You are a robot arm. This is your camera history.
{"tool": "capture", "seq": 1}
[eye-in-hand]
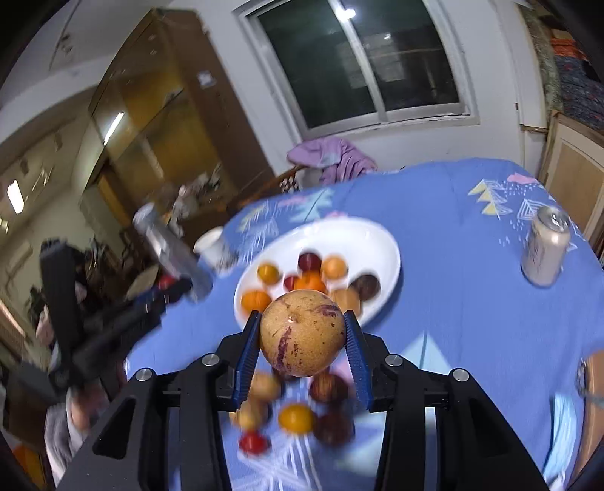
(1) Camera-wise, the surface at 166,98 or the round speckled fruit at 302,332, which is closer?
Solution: That's the round speckled fruit at 302,332.
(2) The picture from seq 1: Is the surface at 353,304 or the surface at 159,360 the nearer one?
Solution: The surface at 353,304, it seems.
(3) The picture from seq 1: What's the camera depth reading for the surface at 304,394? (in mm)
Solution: Roughly 230 mm.
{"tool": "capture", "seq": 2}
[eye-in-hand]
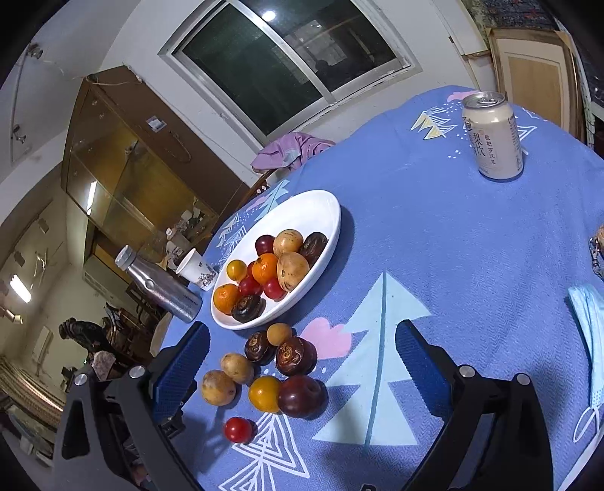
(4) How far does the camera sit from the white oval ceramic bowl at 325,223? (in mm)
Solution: Estimated at 334 mm.
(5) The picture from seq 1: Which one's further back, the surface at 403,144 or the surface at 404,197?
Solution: The farther one is the surface at 403,144.
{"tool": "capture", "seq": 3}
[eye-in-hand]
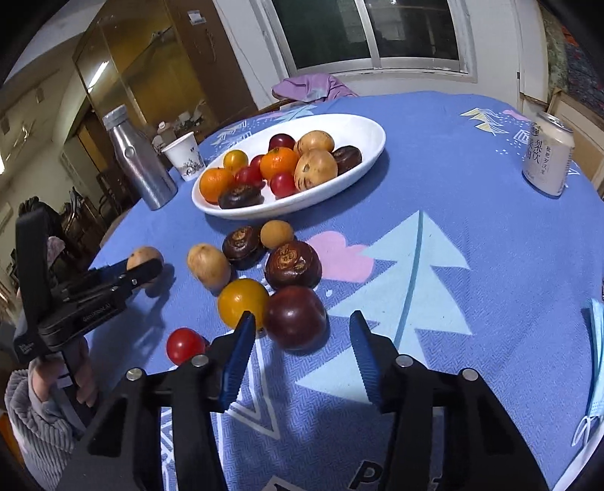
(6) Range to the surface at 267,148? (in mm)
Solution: Somewhere near 353 mm.
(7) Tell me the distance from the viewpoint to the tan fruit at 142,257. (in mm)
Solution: Looks like 195 mm.
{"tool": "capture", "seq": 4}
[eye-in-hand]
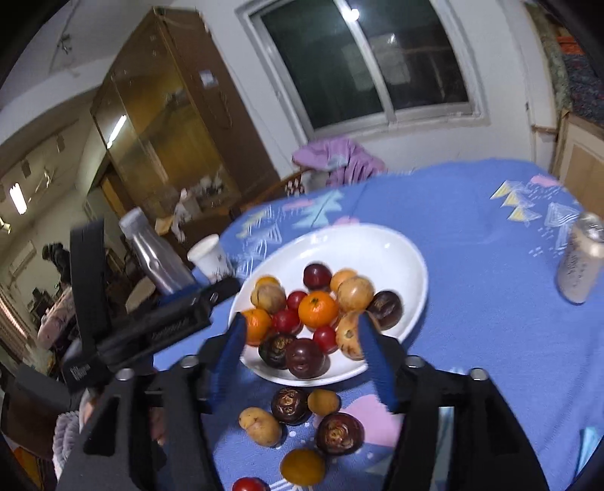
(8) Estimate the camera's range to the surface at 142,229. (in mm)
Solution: Roughly 319 mm from the viewpoint.
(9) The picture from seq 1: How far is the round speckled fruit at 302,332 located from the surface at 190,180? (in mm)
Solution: It's about 1782 mm.
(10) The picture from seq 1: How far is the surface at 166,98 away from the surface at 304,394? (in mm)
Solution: Around 1512 mm.
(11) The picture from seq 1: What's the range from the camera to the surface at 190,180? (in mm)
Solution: Roughly 1540 mm.
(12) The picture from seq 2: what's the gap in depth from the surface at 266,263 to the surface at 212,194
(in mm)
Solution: Something like 977 mm.
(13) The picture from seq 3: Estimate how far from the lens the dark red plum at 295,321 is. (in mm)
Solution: Close to 124 mm.
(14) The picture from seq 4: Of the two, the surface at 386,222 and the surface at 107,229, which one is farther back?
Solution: Looks like the surface at 107,229.
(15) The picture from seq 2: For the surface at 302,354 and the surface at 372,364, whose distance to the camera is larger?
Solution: My answer is the surface at 302,354.
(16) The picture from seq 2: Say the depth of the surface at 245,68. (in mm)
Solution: Around 1102 mm.
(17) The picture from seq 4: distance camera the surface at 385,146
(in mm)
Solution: The surface at 385,146 sits about 1148 mm away.
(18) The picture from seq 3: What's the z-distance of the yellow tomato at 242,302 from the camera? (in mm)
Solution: Estimated at 143 mm.
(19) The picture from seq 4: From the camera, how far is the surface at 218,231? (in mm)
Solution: 1213 mm, roughly.
